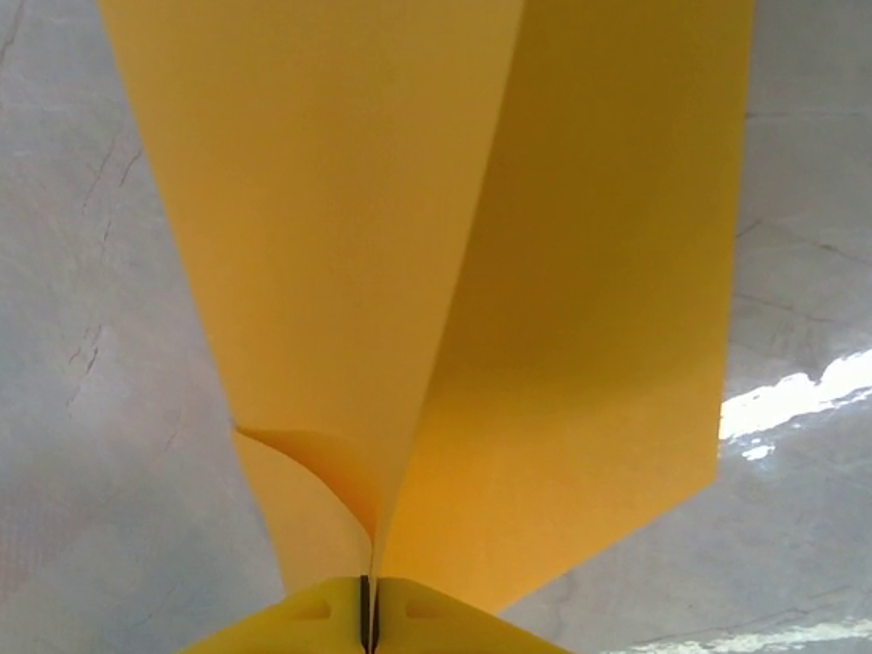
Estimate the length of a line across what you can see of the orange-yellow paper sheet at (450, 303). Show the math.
Real size ≈ 9.4 cm
Edge pixels: (198, 303), (727, 303)
Apparent size = 727 − 198 = 529 px
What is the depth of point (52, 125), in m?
0.120
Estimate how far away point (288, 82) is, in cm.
9.5
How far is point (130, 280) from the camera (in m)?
0.132
